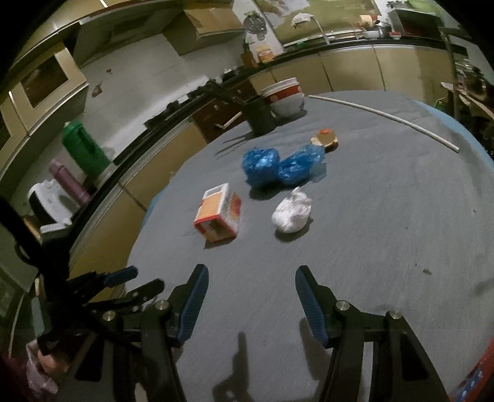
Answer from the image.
**If the image were spun a whole turn in its own plane, would the white paper wad seen at x=292, y=212 lie to the left or right of the white rod seen at x=385, y=115?**
Left

**To swap the white paper wad seen at x=292, y=212 and the white rod seen at x=385, y=115, which way should someone at the camera slide the white rod seen at x=385, y=115, left or right?**
Left

